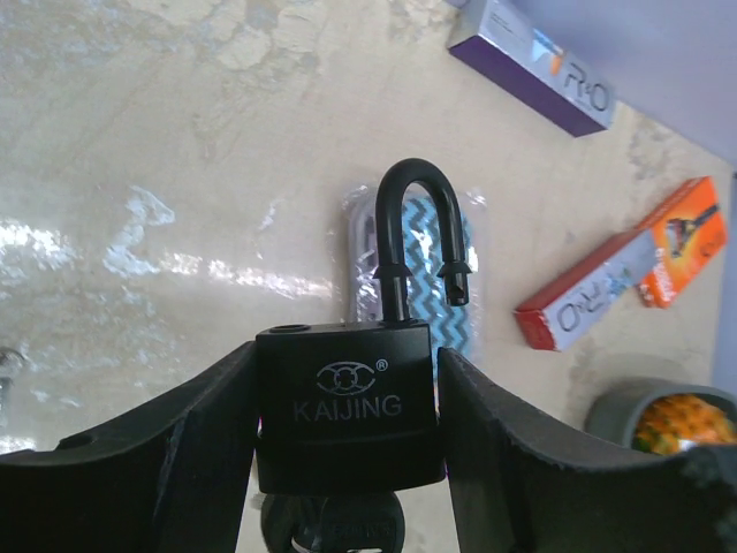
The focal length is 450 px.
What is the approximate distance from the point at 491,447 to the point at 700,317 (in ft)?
2.31

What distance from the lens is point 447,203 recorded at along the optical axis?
0.16m

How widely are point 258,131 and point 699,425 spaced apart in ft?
1.73

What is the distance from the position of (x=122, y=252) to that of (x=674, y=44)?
1.683 ft

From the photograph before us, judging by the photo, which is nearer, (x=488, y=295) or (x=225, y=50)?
(x=225, y=50)

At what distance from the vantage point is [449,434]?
11.6 cm

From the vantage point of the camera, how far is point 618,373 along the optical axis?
1.779 ft

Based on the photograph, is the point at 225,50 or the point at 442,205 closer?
the point at 442,205

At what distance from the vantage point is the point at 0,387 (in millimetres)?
265

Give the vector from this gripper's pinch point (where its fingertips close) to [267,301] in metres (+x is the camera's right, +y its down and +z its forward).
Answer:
(-0.074, -0.008, 0.192)

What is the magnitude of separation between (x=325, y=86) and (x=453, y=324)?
214mm

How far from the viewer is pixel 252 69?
0.33 meters

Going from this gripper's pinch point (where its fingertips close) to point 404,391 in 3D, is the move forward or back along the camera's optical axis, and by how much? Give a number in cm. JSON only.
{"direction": "back", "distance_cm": 2.1}

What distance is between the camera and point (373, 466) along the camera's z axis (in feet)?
0.40

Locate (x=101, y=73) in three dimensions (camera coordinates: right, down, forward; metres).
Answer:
(-0.177, -0.133, 0.286)

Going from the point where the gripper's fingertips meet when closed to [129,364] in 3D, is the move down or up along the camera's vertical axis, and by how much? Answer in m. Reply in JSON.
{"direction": "down", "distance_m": 0.032}

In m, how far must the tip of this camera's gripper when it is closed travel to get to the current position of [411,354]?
0.03

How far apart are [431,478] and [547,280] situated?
0.40m

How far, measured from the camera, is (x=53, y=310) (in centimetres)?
27.7

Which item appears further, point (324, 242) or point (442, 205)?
point (324, 242)

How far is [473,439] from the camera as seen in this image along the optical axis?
9.1 cm

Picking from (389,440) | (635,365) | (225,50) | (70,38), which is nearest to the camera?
(389,440)

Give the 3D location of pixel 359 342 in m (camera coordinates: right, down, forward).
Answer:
(-0.005, 0.018, 0.129)

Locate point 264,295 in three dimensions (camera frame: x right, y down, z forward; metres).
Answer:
(-0.084, 0.012, 0.339)

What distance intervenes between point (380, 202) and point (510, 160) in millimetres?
353

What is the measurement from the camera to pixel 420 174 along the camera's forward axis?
0.487ft

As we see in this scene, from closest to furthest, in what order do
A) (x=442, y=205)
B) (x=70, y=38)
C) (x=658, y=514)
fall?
(x=658, y=514) < (x=442, y=205) < (x=70, y=38)
